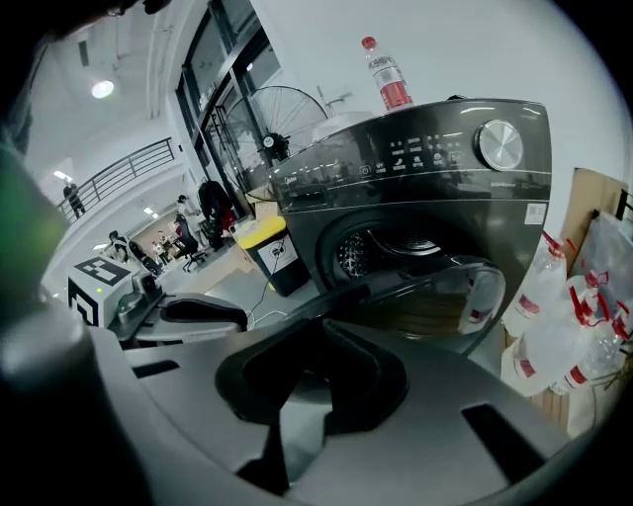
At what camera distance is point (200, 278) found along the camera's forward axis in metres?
2.204

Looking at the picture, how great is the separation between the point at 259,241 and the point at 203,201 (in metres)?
2.627

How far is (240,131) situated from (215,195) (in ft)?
4.576

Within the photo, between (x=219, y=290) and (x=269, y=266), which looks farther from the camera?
(x=219, y=290)

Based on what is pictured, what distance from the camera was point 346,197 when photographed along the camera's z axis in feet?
0.903

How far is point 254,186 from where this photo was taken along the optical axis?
2244 mm

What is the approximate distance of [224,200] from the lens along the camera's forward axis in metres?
2.699

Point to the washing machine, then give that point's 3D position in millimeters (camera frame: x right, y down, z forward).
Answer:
[424, 199], at (162, -75, 191)

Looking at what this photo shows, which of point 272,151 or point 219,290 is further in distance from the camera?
point 219,290

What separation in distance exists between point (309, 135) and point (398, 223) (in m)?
0.990

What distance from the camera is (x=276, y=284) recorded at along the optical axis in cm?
111.9

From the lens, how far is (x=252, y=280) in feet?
5.191

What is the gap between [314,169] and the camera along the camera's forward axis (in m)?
0.283

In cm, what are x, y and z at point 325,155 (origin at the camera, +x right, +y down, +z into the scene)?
(1.6, -17.2, 24.8)

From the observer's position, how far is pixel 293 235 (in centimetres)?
47.7

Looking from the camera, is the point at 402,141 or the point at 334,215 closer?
the point at 402,141

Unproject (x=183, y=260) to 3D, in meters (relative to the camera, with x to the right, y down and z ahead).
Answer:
(-3.186, 0.269, 2.856)

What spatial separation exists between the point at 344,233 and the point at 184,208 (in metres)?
4.687

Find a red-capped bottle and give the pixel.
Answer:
[386,74]
